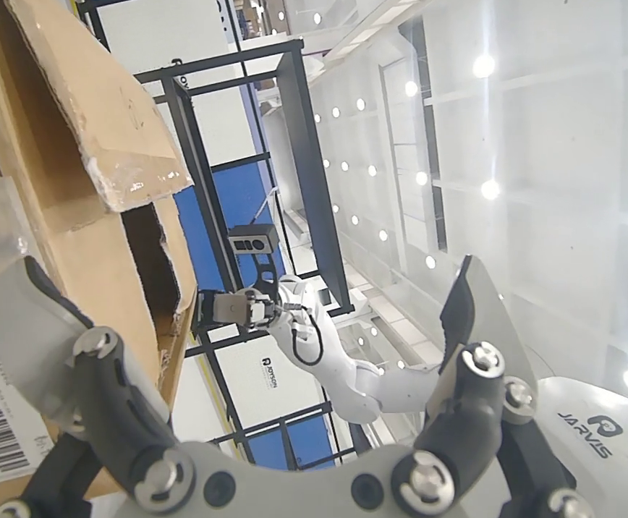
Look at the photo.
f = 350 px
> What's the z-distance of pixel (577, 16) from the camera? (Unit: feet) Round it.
12 feet
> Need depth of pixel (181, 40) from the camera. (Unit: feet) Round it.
8 feet
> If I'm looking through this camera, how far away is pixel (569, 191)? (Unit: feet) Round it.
15 feet
